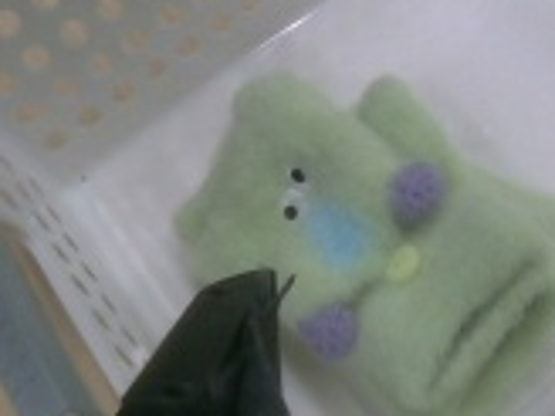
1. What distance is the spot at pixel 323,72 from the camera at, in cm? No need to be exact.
30 cm
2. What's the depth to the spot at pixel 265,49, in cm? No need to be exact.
31 cm
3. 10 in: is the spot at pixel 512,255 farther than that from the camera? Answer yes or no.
No
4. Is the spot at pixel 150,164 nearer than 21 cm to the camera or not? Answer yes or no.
No
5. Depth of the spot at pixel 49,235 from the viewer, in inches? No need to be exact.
10 in
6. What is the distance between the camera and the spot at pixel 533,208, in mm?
225 mm
